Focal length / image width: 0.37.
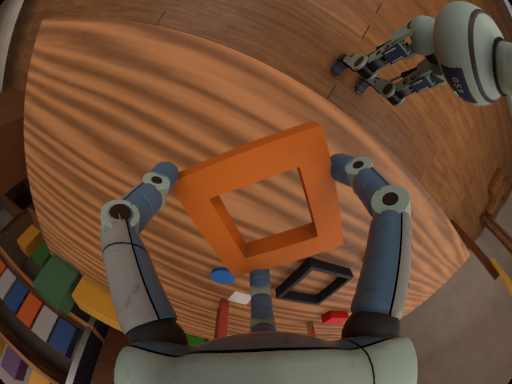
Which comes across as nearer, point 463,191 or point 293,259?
point 293,259

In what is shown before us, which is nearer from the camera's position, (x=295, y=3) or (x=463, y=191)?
(x=295, y=3)

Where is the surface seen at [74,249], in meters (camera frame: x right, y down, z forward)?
(-0.723, 0.229, 0.490)

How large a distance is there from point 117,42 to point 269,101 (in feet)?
1.075

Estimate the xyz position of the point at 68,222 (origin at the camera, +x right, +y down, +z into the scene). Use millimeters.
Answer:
(-643, 105, 423)

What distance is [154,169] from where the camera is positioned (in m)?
0.102

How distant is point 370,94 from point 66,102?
1.493m

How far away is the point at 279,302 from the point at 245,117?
59.9 centimetres

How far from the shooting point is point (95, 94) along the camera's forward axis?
0.260m

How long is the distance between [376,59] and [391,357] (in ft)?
2.893

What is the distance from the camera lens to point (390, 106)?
1030 mm

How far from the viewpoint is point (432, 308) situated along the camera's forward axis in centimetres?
237.3

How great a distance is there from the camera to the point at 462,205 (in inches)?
59.08

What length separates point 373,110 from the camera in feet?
3.461

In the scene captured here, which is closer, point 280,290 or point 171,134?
point 171,134

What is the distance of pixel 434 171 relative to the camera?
1270 millimetres

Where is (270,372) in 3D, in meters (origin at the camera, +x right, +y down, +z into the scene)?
(0.002, 0.024, 0.017)

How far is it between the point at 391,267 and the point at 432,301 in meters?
5.250

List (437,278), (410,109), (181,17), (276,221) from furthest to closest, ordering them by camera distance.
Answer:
1. (410,109)
2. (181,17)
3. (437,278)
4. (276,221)

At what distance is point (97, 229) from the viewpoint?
0.431 meters

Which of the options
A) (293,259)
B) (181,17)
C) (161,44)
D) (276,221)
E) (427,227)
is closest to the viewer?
(293,259)

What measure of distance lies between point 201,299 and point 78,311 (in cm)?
138.0

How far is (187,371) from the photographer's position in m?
0.019
